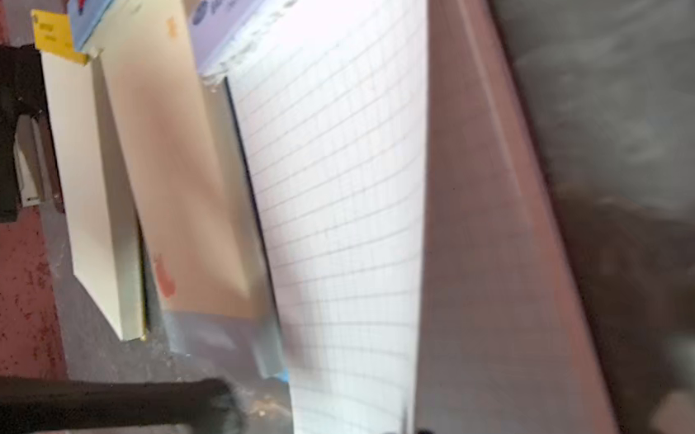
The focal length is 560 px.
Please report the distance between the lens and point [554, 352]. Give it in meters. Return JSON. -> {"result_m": 0.094}
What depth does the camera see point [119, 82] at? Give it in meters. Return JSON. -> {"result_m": 0.223}
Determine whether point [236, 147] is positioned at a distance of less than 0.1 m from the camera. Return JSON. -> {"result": false}
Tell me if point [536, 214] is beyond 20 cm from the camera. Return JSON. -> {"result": false}
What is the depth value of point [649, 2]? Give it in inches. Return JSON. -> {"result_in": 2.9}
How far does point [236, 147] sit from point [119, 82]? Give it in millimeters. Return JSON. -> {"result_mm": 80}
